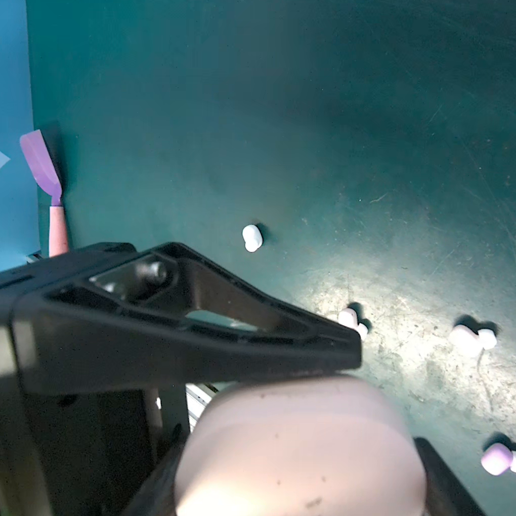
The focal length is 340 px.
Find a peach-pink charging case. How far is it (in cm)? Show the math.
Position in the image: (302, 475)
Edge pixels: (175, 487), (422, 466)
Size in pixels = √((422 - 175)² + (487 - 466)²) = 248 px
Physical size ≈ 5.7 cm
Distance = focal length · physical size / size in pixels = 340 · 5.7 / 248 = 7.8 cm
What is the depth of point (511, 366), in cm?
23.0
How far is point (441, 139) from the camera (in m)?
0.227
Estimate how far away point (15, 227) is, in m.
0.592
